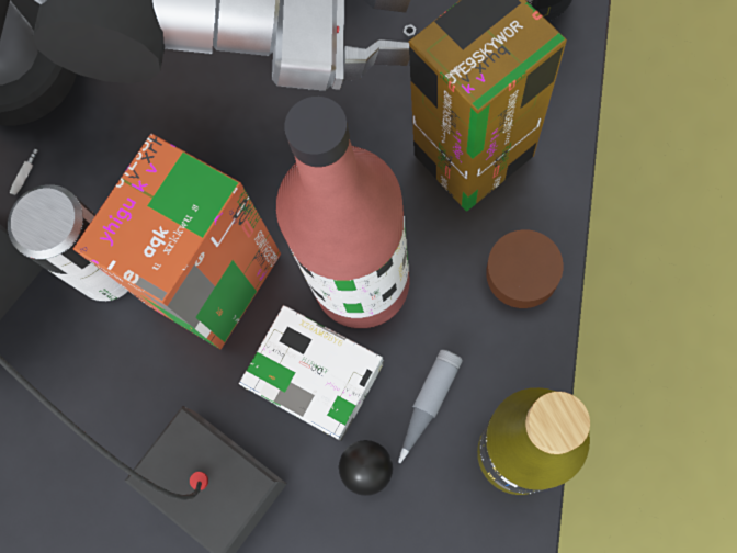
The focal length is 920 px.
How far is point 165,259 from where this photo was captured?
573 mm

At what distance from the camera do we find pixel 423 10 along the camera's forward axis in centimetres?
78.9

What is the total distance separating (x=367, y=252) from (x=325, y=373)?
173 mm

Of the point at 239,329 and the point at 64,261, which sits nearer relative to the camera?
the point at 64,261

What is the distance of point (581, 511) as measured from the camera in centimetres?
125.8

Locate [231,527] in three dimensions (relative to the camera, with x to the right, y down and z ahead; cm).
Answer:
(-9.6, 17.6, 64.6)

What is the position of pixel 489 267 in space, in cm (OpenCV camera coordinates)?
(9.2, -0.7, 70.3)

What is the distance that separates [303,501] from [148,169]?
275mm

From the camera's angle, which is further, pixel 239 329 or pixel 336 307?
pixel 239 329

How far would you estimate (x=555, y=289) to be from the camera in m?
0.71

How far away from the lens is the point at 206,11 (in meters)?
0.60

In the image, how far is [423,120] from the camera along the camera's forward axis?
66.4 cm

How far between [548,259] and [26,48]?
1.487 feet

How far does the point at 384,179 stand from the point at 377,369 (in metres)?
0.21

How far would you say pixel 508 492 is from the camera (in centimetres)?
67.1

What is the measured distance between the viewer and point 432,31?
0.57 metres

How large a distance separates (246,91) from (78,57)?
0.19 metres

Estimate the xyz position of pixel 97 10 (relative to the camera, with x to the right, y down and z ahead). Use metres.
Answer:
(-0.168, -0.165, 0.567)

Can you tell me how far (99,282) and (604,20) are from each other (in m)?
0.46

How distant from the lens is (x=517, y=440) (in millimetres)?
522
